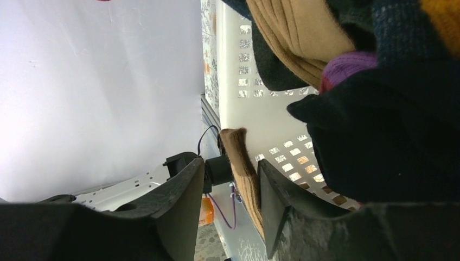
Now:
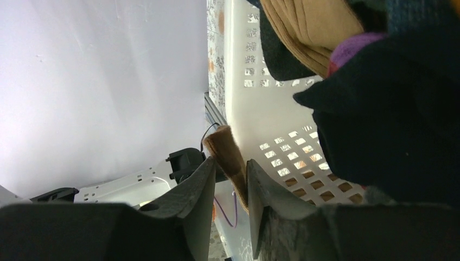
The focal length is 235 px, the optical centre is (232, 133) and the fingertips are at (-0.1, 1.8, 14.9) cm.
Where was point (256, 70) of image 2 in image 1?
[250, 79]
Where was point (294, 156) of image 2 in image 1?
[289, 168]
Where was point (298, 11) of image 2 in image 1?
[289, 25]
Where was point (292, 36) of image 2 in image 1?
[285, 48]
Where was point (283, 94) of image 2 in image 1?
[278, 103]
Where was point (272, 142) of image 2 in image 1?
[267, 152]
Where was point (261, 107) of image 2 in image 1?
[255, 117]
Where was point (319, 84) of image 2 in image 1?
[312, 99]
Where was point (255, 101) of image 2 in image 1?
[249, 110]
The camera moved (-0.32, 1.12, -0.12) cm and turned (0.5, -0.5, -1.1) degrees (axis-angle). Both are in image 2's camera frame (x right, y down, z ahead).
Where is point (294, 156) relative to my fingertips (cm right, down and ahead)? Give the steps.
In image 1: (289, 168)
Lens distortion: small
Without the rotation = (289, 168) rotated by (-0.5, 0.5, 1.1) degrees = (291, 171)
Disparity in y = 171 - 156 = 15 px
Pixels from centre = 171 - 133 = 38 px
Depth = (focal length · move down - pixels from centre · move ahead) / disparity = (235 · 1.12 - 38 · (-0.12)) / 15 = (263.2 - (-4.56)) / 15 = 267.76 / 15 = 17.9 cm
Right of the camera = (x - centre x) · depth / focal length = (294 - 232) · 17.9 / 235 = 4.7 cm
Down from the camera = (y - centre y) · depth / focal length = (156 - 133) · 17.9 / 235 = 1.8 cm
Offset = (right, down, depth) - fingertips = (4.7, 1.8, 17.9) - (-0.1, 1.8, 14.9) = (4.8, 0.0, 3.0) cm
Would closing now pinch that exact spot? no
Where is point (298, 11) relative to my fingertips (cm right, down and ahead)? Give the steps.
In image 1: (289, 25)
Lens distortion: small
Without the rotation = (289, 25) rotated by (-0.5, 0.5, 1.1) degrees = (293, 28)
Disparity in y = 28 - 11 = 17 px
Pixels from centre = 28 - 133 = -105 px
Depth = (focal length · move down - pixels from centre · move ahead) / disparity = (235 · 1.12 - (-105) · (-0.12)) / 17 = (263.2 - 12.6) / 17 = 250.6 / 17 = 14.7 cm
Right of the camera = (x - centre x) · depth / focal length = (298 - 232) · 14.7 / 235 = 4.1 cm
Down from the camera = (y - centre y) · depth / focal length = (11 - 133) · 14.7 / 235 = -7.6 cm
Offset = (right, down, depth) - fingertips = (4.1, -7.6, 14.7) - (-0.1, 1.8, 14.9) = (4.2, -9.4, -0.2) cm
Would closing now pinch that exact spot? no
